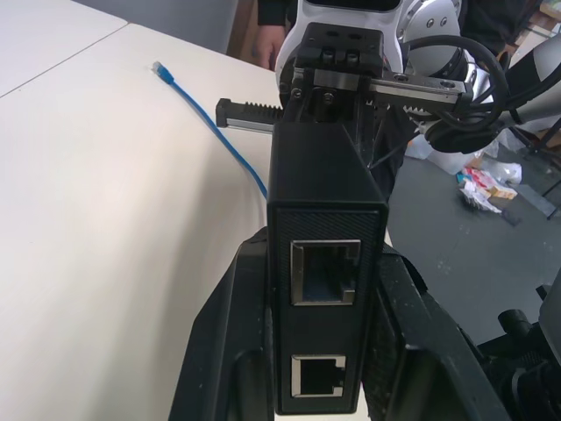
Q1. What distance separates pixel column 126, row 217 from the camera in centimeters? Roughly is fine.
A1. 27cm.

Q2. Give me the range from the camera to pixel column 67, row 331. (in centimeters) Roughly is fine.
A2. 19cm.

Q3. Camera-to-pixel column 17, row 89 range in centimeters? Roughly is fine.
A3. 34cm.

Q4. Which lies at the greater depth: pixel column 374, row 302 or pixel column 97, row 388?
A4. Pixel column 97, row 388.

